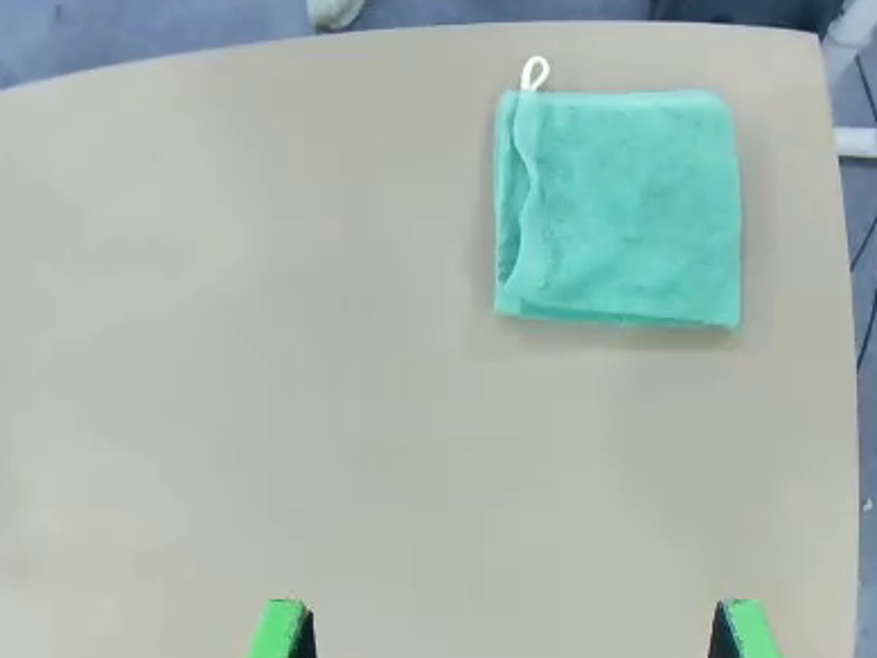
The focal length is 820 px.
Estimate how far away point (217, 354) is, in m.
0.592
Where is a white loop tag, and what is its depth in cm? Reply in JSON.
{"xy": [537, 68], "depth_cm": 58.7}
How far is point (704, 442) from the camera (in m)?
0.567
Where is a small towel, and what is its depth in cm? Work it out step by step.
Pixel: (616, 188)
Edge pixels: (496, 207), (740, 210)
Size in the image = sqrt((740 - 496)**2 + (210 - 207)**2) = 244 px
Real size ~ 17.4 cm
Distance from the camera = focal length * real size / size in the image = 820 * 17.4 / 244 = 58.5 cm
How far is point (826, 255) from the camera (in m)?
0.568
